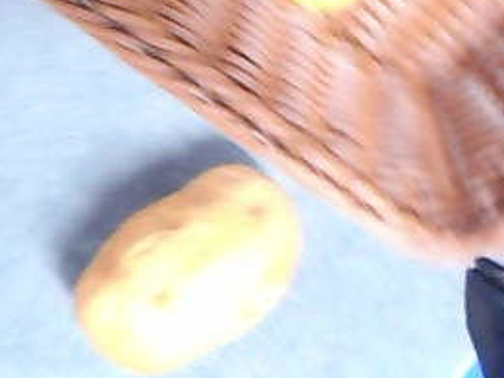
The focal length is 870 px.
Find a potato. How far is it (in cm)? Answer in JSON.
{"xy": [194, 269], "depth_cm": 32.8}
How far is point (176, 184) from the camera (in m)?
0.372
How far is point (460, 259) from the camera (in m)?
0.273
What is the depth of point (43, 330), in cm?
36.3
